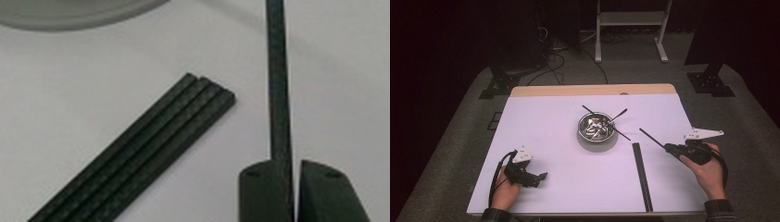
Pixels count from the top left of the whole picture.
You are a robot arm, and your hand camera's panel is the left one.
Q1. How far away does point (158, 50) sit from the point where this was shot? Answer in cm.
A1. Roughly 24.2 centimeters from the viewpoint.

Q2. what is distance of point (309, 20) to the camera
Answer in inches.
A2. The depth is 9.5 inches.

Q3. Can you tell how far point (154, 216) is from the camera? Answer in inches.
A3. 7.2 inches from the camera.

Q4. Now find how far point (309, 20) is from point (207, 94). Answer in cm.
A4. I get 7.0 centimeters.

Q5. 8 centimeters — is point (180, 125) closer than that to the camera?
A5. No.

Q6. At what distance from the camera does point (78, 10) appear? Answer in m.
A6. 0.262 meters.

